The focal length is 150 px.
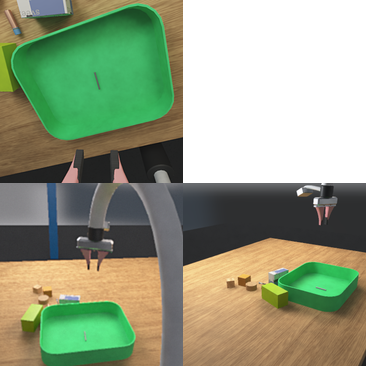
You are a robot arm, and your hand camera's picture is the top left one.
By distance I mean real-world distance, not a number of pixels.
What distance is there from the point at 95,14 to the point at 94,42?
5.8 centimetres

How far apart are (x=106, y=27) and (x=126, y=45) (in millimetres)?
61

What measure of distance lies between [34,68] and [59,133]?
18.1cm

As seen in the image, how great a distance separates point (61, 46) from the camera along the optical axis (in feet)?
1.199

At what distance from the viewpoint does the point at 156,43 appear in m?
0.339

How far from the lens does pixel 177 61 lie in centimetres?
35.7

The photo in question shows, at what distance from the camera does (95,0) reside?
322mm

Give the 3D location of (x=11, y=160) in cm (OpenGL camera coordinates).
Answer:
(-27.6, -23.8, -54.6)

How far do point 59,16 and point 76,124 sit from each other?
289 mm

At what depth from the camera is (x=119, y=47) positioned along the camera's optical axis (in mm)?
354

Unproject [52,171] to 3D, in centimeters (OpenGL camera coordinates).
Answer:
(-39.9, -81.6, -158.8)

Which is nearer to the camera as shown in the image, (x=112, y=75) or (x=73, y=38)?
(x=73, y=38)

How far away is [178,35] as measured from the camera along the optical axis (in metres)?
0.333

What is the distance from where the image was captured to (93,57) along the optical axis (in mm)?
369

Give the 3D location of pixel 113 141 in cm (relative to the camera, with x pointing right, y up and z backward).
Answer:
(7.0, -15.7, -47.5)

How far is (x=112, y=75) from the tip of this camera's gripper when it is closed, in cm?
26.6

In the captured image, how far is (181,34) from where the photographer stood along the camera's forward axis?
33.2cm

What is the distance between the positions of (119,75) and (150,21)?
0.447 feet

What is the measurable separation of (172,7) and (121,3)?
0.353ft

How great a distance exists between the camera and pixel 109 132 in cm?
46.2

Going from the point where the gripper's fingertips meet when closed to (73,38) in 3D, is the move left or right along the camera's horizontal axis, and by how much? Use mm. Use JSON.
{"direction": "left", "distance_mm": 46}
